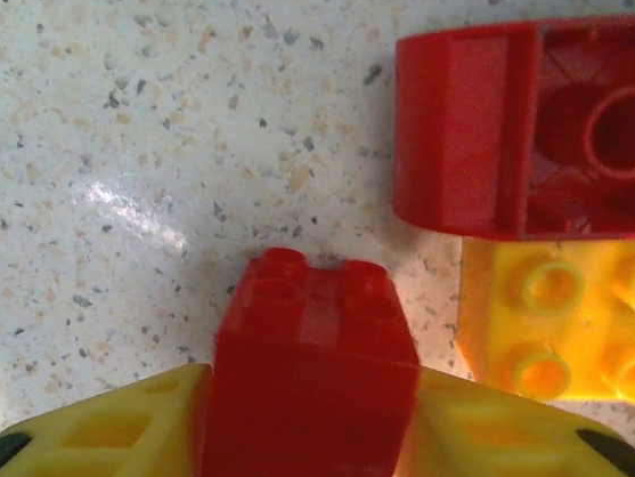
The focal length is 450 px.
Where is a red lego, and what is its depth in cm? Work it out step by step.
Position in the image: (317, 370)
Edge pixels: (214, 364), (414, 392)
Size in pixels = sqrt((414 - 214)^2 + (392 - 364)^2) = 202 px
True size ≈ 3.1 cm
Distance = focal length * true size / size in pixels = 450 * 3.1 / 202 = 6.9 cm
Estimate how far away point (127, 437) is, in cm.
7.1
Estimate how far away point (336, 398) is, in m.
0.07
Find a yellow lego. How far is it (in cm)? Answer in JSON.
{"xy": [558, 315], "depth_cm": 7.3}
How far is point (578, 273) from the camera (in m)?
0.07
